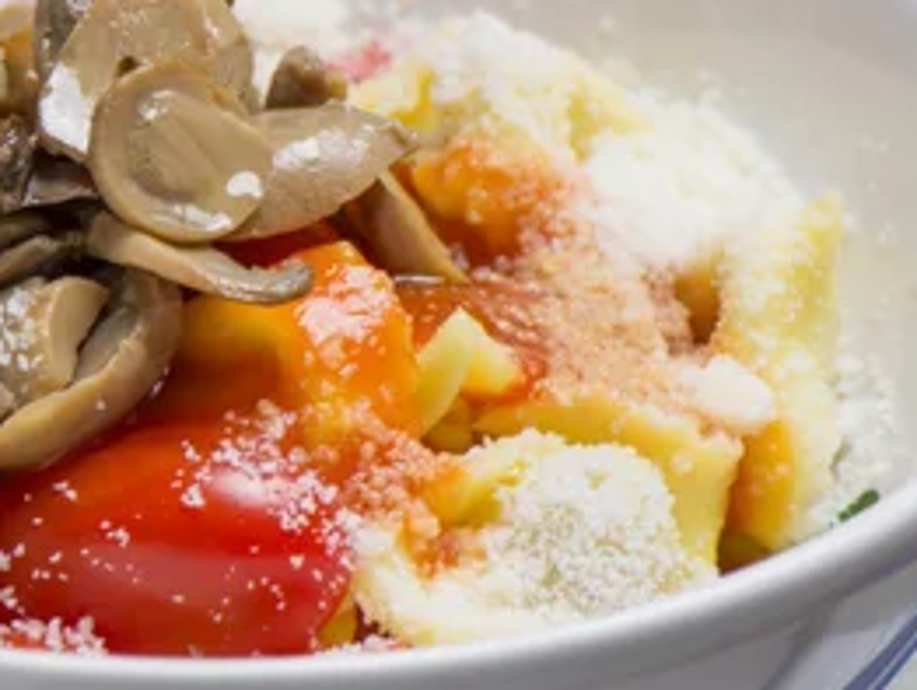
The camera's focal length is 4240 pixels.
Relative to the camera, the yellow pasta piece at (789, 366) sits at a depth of 0.40 meters.
